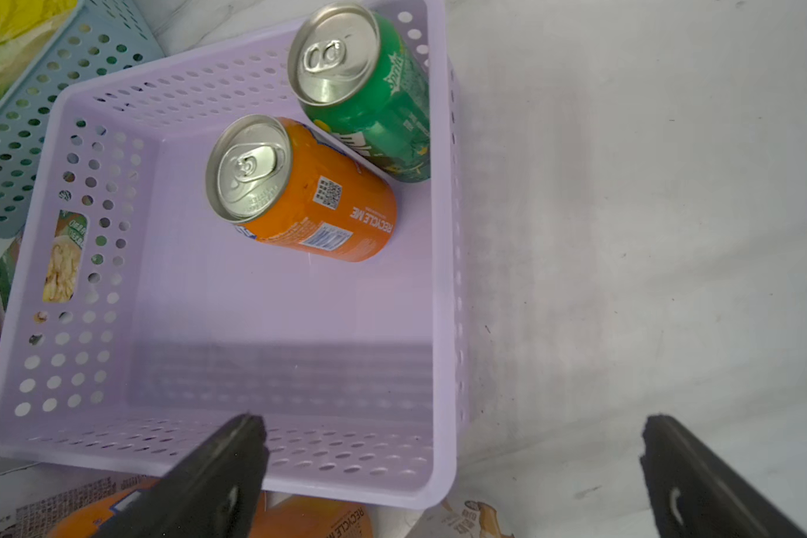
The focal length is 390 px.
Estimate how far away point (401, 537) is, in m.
0.251
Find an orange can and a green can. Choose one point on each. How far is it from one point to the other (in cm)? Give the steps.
Orange can: at (302, 199), depth: about 20.1 cm
Green can: at (357, 79), depth: about 19.4 cm
Difference in the image plane: about 6.3 cm
Depth difference = 20.1 - 19.4 = 0.7 cm
Distance = sqrt(difference in the image plane^2 + depth difference^2) = sqrt(6.3^2 + 0.7^2) = 6.3 cm
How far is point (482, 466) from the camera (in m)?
0.244
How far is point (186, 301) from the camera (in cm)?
34.2
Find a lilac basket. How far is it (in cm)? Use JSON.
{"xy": [205, 325], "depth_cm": 33.0}
